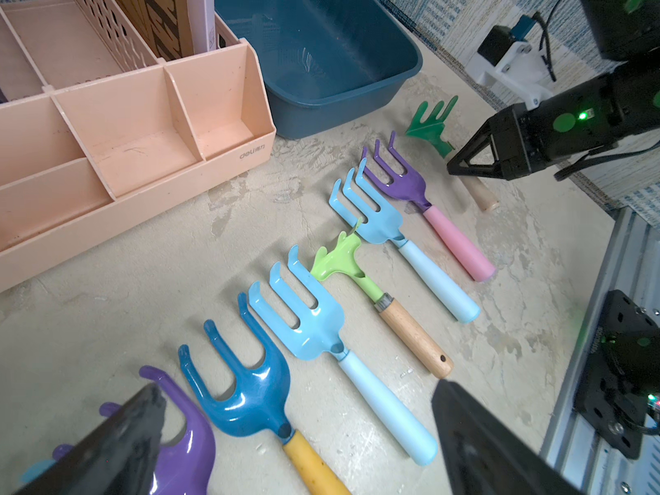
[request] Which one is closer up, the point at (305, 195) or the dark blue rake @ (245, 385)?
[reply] The dark blue rake @ (245, 385).
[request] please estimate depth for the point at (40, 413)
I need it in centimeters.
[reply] 17.6 cm.
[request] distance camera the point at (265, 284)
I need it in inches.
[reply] 10.4 in.
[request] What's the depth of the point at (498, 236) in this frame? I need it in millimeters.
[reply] 407 mm.
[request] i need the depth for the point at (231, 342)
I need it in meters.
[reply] 0.236 m.
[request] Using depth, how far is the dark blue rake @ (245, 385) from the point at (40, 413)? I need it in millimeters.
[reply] 140 mm.
